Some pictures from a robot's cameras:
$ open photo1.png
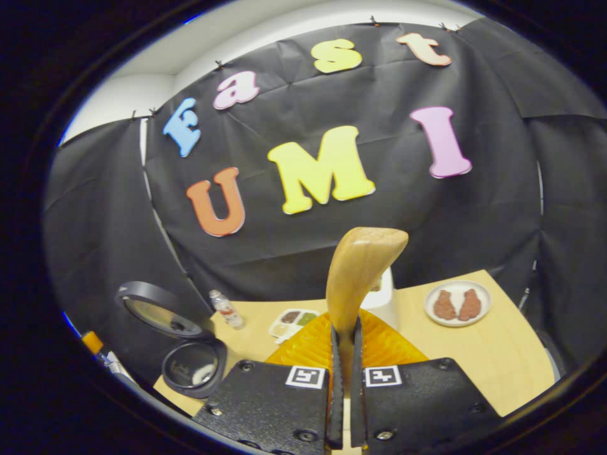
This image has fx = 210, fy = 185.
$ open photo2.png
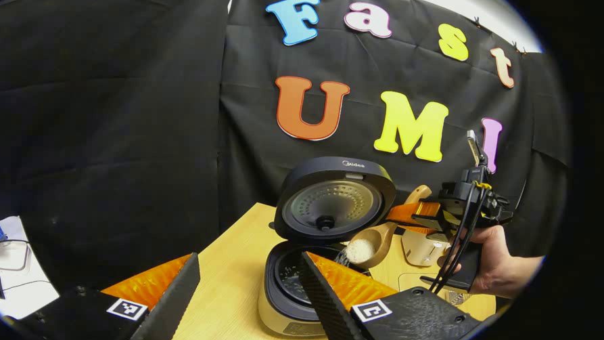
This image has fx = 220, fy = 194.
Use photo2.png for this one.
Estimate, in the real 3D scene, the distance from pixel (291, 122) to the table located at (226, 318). Straight line: 0.824 metres.
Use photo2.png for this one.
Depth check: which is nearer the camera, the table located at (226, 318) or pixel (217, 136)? It's the table located at (226, 318).
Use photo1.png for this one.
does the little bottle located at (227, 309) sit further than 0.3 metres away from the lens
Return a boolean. True
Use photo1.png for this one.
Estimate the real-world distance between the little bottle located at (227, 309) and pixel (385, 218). roughly 0.690 metres
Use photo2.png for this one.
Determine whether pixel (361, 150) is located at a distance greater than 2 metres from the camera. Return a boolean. False
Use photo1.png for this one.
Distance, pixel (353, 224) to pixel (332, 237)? It's about 0.102 metres.
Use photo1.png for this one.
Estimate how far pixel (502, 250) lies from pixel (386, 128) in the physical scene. About 0.767 metres apart.
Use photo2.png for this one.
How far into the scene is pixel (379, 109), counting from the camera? 0.841 metres from the camera.
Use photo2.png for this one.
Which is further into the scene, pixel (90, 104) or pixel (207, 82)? My answer is pixel (207, 82).
